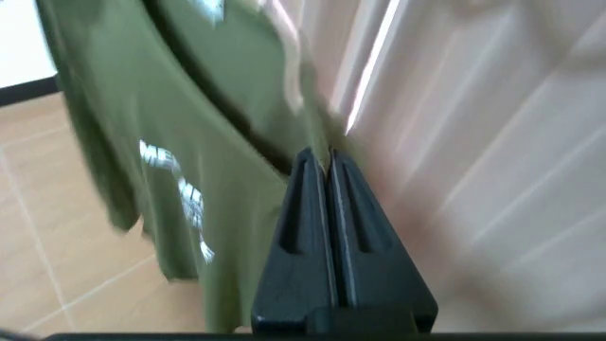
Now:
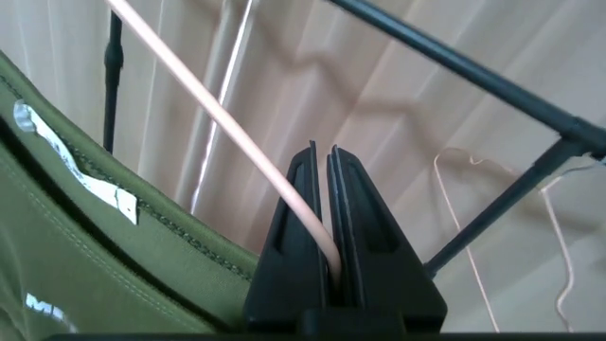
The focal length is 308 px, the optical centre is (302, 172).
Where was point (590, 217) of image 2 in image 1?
out of view
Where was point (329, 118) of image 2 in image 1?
[516, 80]
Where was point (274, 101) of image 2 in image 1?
[437, 61]
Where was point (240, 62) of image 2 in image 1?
[398, 16]
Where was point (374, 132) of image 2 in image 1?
[590, 97]
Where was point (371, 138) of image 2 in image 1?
[583, 107]
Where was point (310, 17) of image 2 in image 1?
out of view
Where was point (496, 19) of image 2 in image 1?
out of view
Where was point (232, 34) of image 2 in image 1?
out of view
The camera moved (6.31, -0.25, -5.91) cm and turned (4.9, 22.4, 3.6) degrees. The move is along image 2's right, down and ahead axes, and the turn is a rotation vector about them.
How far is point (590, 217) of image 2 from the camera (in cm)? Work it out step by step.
Same point in image 1: out of view, so can't triangulate
Estimated depth ≈ 56.2 cm
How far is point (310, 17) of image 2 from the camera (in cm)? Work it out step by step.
Same point in image 1: out of view, so can't triangulate
Estimated depth ≈ 56.6 cm
